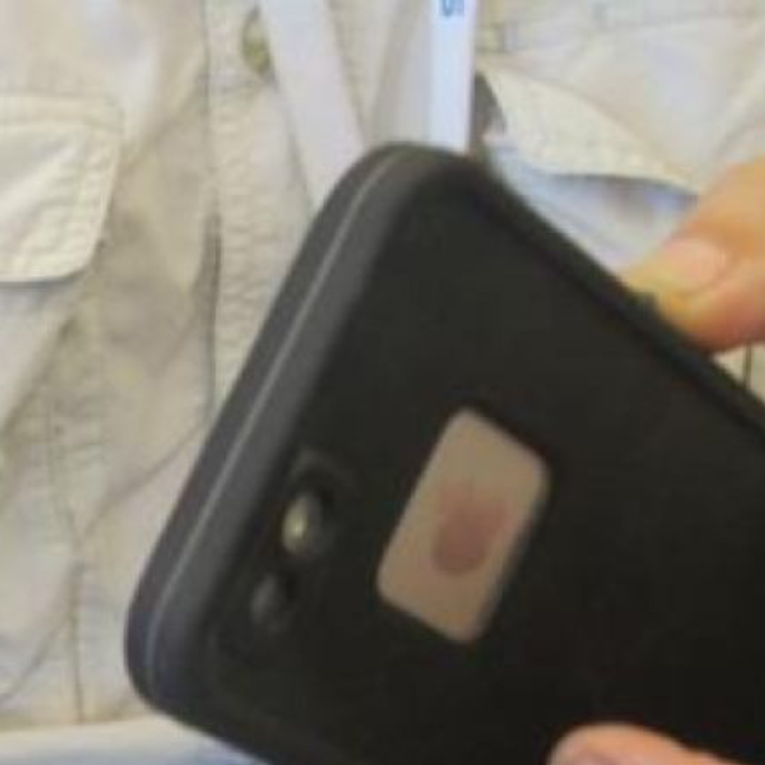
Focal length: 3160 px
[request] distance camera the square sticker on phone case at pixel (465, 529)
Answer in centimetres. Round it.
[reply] Estimated at 65 centimetres.
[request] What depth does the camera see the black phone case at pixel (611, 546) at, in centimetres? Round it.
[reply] It's roughly 67 centimetres from the lens.
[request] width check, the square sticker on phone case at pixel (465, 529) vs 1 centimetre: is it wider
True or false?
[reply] true
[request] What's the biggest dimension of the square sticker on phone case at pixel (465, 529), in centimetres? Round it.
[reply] Estimated 4 centimetres.
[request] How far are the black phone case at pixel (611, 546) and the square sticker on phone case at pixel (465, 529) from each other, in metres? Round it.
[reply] Around 0.04 metres.
